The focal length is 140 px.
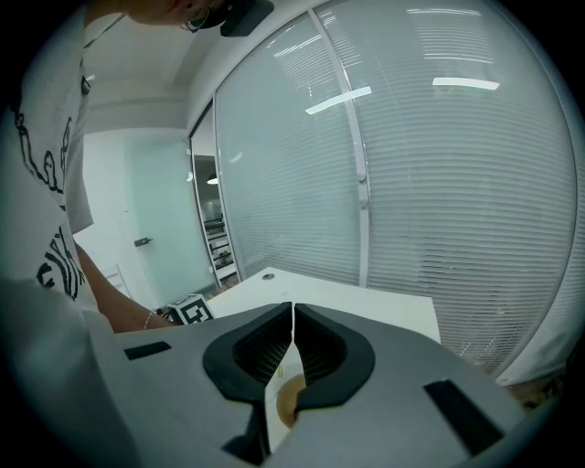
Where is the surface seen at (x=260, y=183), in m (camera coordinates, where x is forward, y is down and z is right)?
(0.814, -0.305, -0.200)

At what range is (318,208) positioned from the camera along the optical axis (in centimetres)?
63.2

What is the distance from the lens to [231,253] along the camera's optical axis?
1.281 m

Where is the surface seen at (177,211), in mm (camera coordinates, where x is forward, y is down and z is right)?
(1525, -282, -1548)

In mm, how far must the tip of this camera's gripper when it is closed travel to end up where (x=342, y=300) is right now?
439

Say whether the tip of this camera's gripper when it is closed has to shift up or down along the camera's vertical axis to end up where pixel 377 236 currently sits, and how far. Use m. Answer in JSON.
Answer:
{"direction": "up", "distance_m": 0.038}

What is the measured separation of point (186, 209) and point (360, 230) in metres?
2.084

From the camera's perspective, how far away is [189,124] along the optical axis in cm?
136.2

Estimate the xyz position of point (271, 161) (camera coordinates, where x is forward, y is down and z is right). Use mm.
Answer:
(723, -401, -121)

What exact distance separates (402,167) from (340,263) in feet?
1.564

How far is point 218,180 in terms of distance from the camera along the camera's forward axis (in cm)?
112.0

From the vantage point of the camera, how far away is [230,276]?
2446 mm

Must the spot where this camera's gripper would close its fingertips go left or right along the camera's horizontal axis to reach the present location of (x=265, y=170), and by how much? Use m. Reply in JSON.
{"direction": "left", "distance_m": 0.157}

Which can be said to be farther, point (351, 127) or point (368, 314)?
point (351, 127)

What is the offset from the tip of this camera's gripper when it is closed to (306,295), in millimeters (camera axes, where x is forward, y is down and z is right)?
(410, 197, 59)

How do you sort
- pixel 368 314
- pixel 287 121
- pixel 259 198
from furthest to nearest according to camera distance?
1. pixel 259 198
2. pixel 287 121
3. pixel 368 314

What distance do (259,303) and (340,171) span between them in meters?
0.628

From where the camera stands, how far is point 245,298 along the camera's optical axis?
54.4cm

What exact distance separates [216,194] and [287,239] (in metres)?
2.064

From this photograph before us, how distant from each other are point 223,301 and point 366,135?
2.937 feet

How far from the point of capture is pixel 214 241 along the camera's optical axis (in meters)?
2.239

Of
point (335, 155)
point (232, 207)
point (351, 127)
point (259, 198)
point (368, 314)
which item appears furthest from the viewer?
point (232, 207)

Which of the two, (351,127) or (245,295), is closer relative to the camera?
(351,127)

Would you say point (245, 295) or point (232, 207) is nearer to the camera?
point (245, 295)

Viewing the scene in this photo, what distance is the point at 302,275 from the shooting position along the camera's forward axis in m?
0.670

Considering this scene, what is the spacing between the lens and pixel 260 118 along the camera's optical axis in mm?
689

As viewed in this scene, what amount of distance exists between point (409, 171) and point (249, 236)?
101.9 cm
